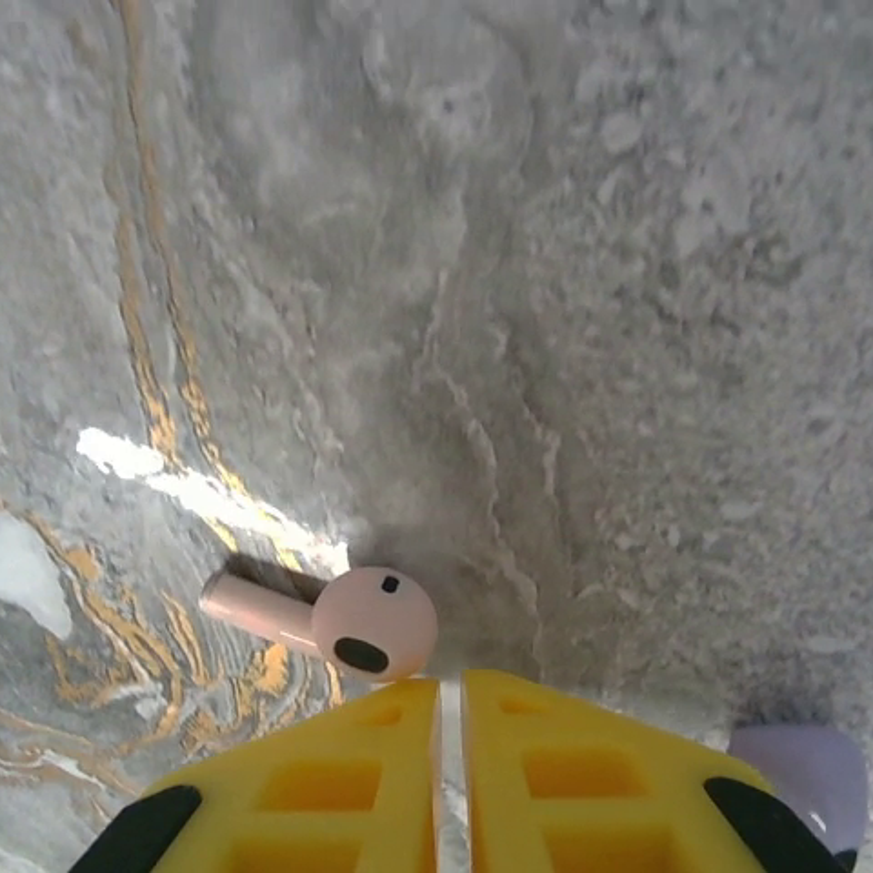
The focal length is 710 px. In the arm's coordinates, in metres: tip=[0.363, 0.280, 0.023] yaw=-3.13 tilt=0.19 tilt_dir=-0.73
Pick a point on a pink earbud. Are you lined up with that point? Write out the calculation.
Pink earbud: at (370, 622)
Going straight down, the gripper lands at: (457, 674)
Error right in the image ~ -0.010 m
Error up in the image ~ 0.012 m
Image right, in the arm's axes = (cos(yaw), sin(yaw)) = (cos(-3.13), sin(-3.13)) = (-1.000, -0.012)
Image up, in the arm's axes = (-sin(yaw), cos(yaw)) = (0.012, -1.000)
Move = error right * image right + error up * image up = -0.010 * (-1.000, -0.012) + 0.012 * (0.012, -1.000) = (0.010, -0.012) m
Target = tip + move = (0.363, 0.280) + (0.010, -0.012) = (0.373, 0.268) m
Length of the move = sqrt(0.010**2 + (-0.012)**2) = 0.016 m
Lined up (within 0.02 m)? 0.016 < 0.02, so yes
